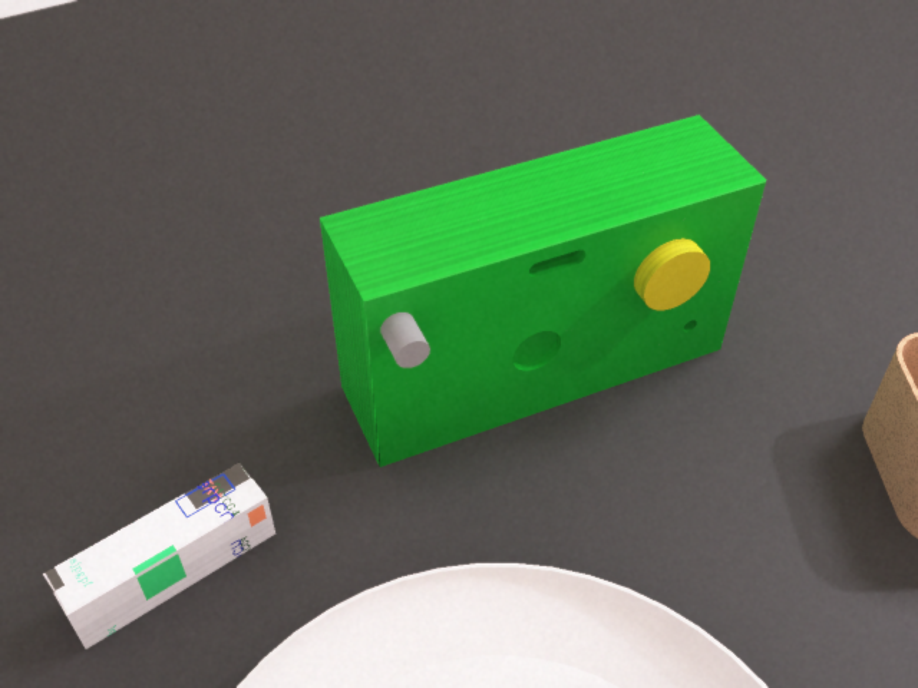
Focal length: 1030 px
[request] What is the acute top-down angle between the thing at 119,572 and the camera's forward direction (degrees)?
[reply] 52
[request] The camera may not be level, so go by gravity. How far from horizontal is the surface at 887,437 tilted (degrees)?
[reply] 90
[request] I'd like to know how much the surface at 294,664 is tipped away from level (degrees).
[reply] 42
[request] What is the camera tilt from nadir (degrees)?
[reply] 43
